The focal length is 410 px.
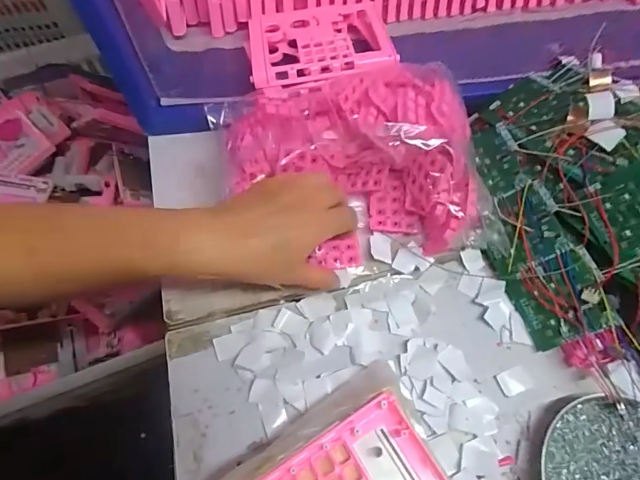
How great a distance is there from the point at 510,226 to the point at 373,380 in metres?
0.20

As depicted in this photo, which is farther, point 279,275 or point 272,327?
point 272,327

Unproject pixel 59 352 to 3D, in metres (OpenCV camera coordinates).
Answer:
(-0.437, 0.190, 0.685)

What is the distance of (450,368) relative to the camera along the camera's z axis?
36.1 centimetres

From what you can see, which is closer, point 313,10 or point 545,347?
point 545,347

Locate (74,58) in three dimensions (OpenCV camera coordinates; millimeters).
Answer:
(-606, -448, 1007)

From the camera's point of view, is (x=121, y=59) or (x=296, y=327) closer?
(x=296, y=327)

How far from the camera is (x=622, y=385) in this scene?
36.0 cm

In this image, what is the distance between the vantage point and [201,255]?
11.97 inches

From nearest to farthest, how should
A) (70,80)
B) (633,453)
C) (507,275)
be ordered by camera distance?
(633,453), (507,275), (70,80)

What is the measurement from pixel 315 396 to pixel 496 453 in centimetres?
15.4

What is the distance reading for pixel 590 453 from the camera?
1.061 feet

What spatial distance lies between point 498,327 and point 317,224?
20.0 cm

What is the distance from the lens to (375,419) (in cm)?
31.6

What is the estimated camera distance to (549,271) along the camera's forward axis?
374 millimetres

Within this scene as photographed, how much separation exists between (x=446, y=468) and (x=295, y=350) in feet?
0.51

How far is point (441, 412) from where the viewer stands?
342 mm

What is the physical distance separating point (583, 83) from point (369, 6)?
0.27 m

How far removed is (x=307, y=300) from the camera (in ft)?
1.30

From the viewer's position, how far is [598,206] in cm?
36.2

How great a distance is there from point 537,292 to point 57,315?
73.9 cm

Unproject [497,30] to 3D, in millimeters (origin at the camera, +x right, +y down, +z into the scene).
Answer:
(238, -280, 545)

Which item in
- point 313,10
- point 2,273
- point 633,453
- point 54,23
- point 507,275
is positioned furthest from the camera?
point 54,23
